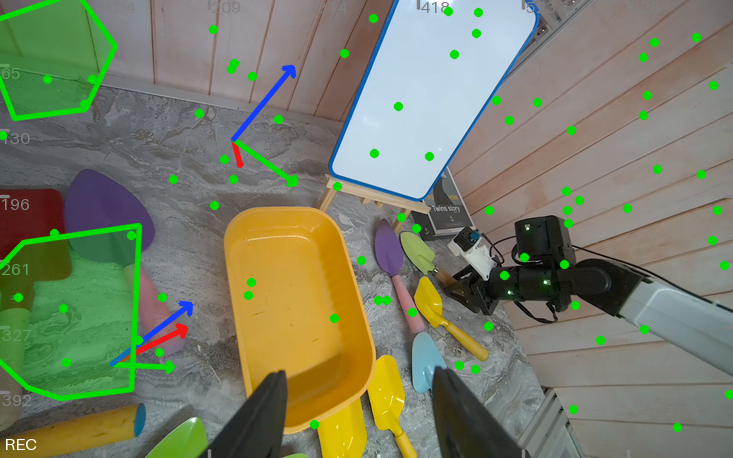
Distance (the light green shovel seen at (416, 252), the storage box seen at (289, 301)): 11.8 inches
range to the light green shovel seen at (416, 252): 22.0 inches
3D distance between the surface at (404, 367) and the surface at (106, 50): 24.1 inches
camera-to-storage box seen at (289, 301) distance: 14.4 inches
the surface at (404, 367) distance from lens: 17.2 inches
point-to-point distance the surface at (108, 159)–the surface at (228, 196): 5.4 inches
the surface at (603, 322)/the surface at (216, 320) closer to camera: the surface at (216, 320)
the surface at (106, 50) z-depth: 13.5 inches
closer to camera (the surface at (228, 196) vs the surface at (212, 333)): the surface at (212, 333)
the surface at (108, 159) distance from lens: 12.5 inches
